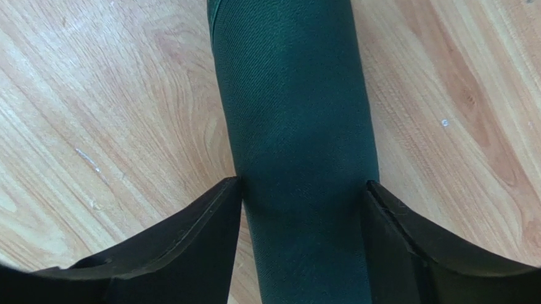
The napkin at (290, 89) is how far from the camera? [meters] Roughly is fine.
Approximately 0.14 m.
Say whether point (52, 161) is located less than 0.3 m from the camera that shot this. Yes or no?
Yes.
What's the depth of point (412, 285) in this frame? [meters] Roughly is fine.
It's roughly 0.08 m from the lens.
How far off is point (68, 39) from whoever took this picture? [meters] Roughly is fine.
Estimated at 0.15 m.
point (301, 242) further from lens than point (128, 214)
Yes or no?
No.
From the camera, how far is point (471, 21)? [meters] Roughly is fine.
It's roughly 0.17 m from the lens.
Estimate the camera's range to point (419, 151). [meters] Roughly is fine.
0.18 m or so.
